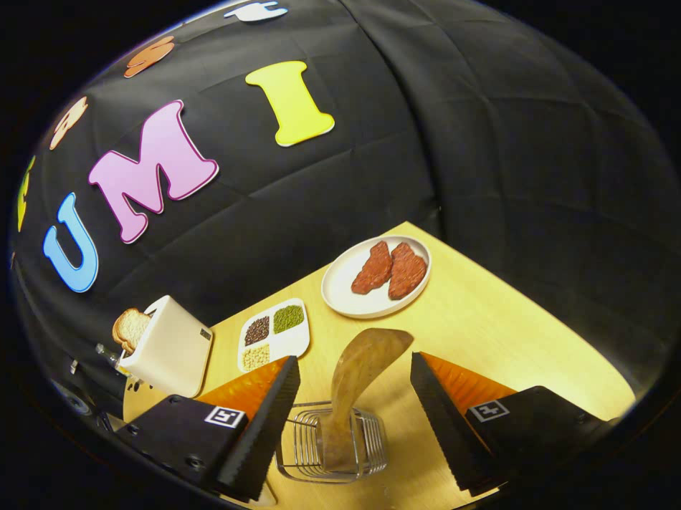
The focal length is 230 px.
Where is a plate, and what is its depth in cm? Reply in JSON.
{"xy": [360, 306], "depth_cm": 36.6}
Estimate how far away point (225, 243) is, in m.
0.54
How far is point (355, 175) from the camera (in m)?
0.62
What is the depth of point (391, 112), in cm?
58.3
